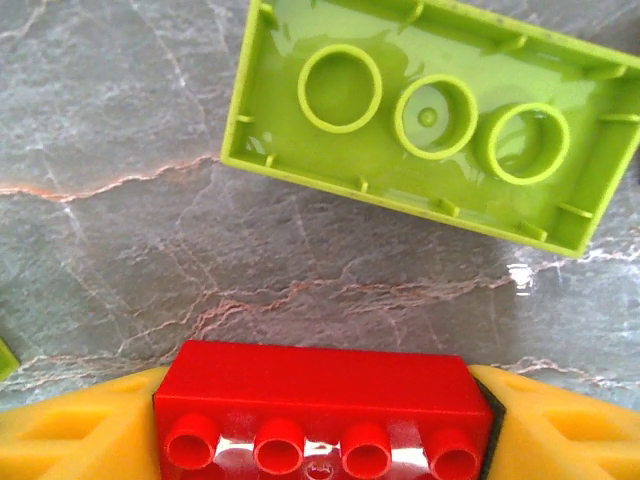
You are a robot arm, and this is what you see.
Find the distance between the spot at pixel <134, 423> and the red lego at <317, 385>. The distance is about 1.3 in.
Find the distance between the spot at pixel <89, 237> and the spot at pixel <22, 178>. The distance is about 0.7 in.
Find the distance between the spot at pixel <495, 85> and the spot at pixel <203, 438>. The distance is about 3.1 in.
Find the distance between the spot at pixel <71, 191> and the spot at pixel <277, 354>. The distance is about 2.1 in.
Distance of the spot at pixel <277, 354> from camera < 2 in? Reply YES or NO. NO
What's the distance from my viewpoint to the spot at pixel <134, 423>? It's 2.8 in away.
